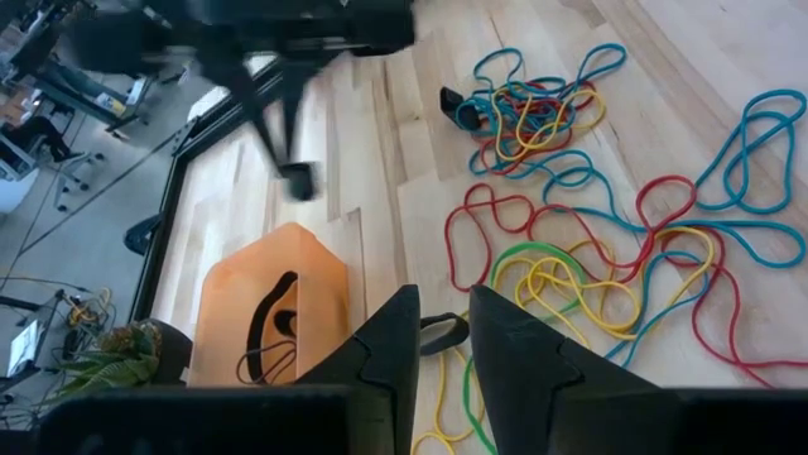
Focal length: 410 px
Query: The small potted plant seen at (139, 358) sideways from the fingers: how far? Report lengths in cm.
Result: 25.9cm to the left.
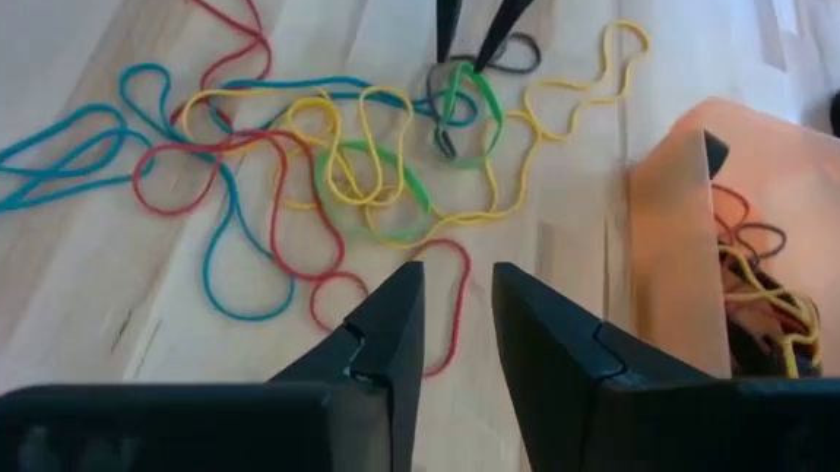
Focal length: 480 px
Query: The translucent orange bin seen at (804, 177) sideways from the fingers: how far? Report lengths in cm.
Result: 22.9cm to the right.
